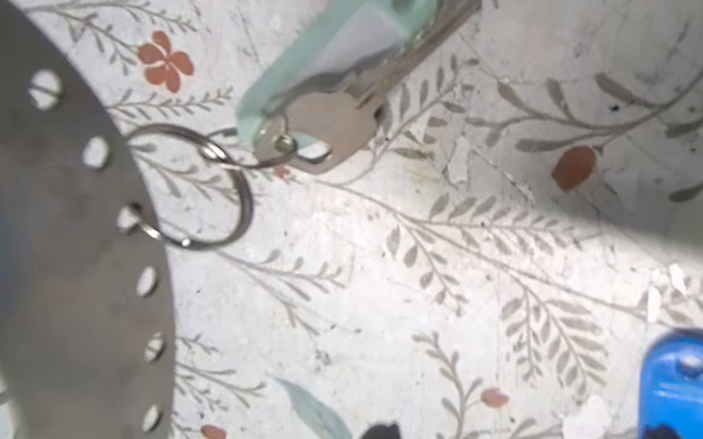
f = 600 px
* **dist the mint-tagged key at (343, 49) to the blue-tagged key at (690, 395) (mm):** 105
* **depth at the blue-tagged key at (690, 395) (mm):** 126
* **the mint-tagged key at (343, 49) depth estimate (mm):** 135
* **the point at (165, 173) distance from lens (mm):** 174
